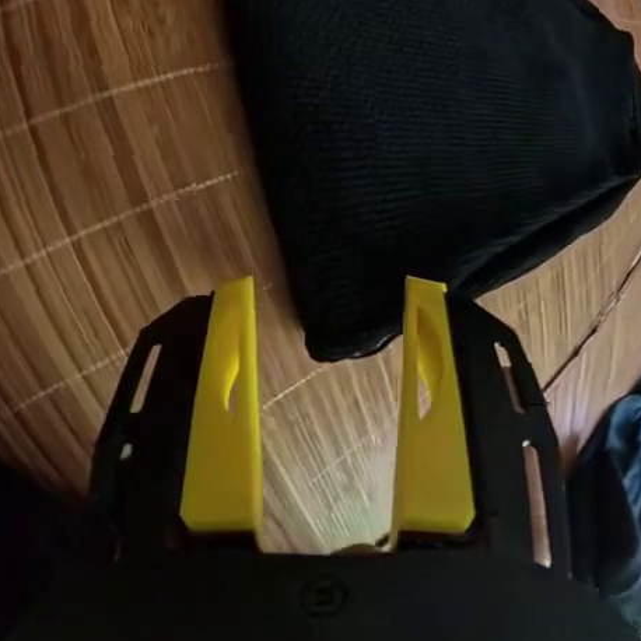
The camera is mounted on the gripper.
larger camera distance the spot at pixel column 617, row 182 or the spot at pixel column 364, row 437: The spot at pixel column 617, row 182
larger camera distance the spot at pixel column 98, row 276 or the spot at pixel column 497, row 220: The spot at pixel column 497, row 220
larger camera distance the spot at pixel column 385, row 91 or the spot at pixel column 114, row 199: The spot at pixel column 385, row 91
distance between the spot at pixel column 114, row 199 and the spot at pixel column 24, row 101: 2.8 inches
the spot at pixel column 24, row 101 depth (from camera): 5.7 inches
